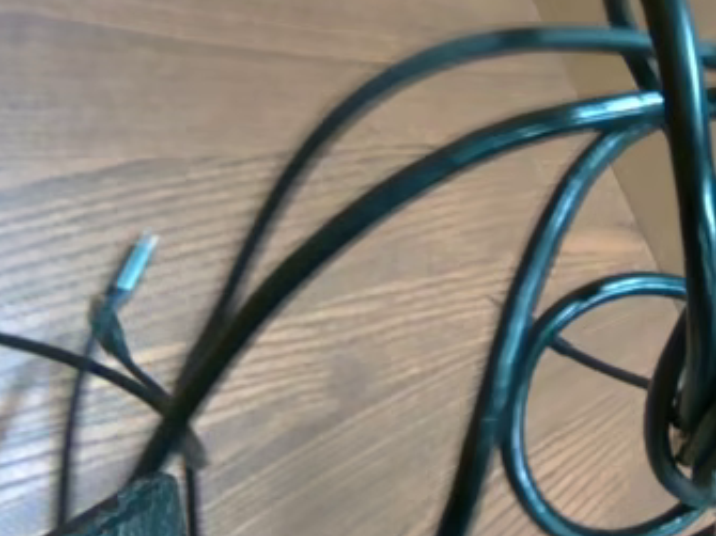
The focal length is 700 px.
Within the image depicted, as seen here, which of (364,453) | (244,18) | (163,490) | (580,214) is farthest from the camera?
(580,214)

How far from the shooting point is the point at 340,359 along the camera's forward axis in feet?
1.608

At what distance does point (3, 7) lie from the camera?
0.445 meters

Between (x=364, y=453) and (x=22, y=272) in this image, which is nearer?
(x=22, y=272)

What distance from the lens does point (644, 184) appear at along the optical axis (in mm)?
825

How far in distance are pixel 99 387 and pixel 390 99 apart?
0.365 m

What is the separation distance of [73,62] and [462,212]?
332mm

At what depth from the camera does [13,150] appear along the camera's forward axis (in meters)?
0.414

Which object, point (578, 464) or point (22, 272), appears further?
point (578, 464)

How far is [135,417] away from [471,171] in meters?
0.393

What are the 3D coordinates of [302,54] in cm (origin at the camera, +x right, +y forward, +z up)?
(-4.4, 58.6, 17.6)

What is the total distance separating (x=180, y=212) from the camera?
1.514 ft

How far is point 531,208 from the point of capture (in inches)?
27.68

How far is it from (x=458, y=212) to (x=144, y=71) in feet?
0.934

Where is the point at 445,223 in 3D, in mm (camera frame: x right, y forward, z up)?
(79, 613, 40)

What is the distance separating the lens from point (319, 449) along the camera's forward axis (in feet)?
1.487

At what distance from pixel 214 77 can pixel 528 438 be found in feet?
1.229

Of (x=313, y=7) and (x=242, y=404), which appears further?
(x=313, y=7)

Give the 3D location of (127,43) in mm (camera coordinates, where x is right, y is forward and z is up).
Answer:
(-150, 487, 149)

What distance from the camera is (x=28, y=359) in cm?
37.7

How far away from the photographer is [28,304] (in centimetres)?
38.8

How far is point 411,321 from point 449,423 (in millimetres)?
84

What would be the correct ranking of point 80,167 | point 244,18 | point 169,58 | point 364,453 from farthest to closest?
point 244,18 > point 169,58 > point 364,453 > point 80,167
